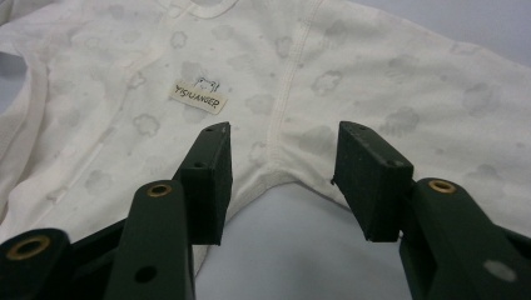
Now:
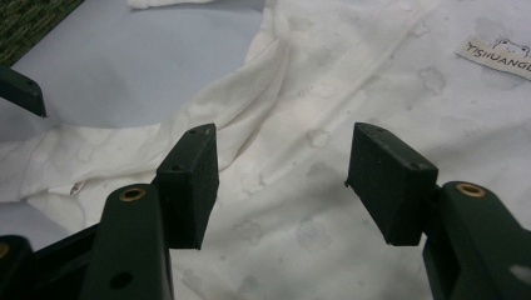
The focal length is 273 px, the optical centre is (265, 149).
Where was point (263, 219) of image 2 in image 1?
hidden
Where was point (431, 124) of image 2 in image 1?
[140, 165]
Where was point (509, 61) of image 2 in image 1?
[200, 98]
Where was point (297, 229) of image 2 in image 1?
hidden
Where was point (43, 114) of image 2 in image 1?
out of view
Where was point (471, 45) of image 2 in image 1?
[178, 87]
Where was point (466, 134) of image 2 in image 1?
[161, 169]
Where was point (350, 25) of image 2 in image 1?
[97, 83]
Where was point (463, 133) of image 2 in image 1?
[160, 168]
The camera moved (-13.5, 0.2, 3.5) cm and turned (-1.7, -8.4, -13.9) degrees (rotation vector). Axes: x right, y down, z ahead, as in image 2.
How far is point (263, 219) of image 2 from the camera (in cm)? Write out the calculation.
Match in image 1: hidden, so can't triangulate
Depth: about 14.7 cm
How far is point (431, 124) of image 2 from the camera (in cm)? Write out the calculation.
Match in image 1: (140, 165)
Lens distortion: small
With the camera's turn undone = (140, 165) rotated by (1.7, 8.4, 13.9) degrees = (186, 132)
Parallax in x = 186 - 431 = -245 px
Pixels from centre = 186 - 265 = -79 px
Depth = (focal length * move right - pixels from centre * move ahead) / parallax = (273 * (-13.5) - (-79) * 3.5) / (-245) = (-3685.5 - (-276.5)) / (-245) = -3409 / (-245) = 13.9 cm
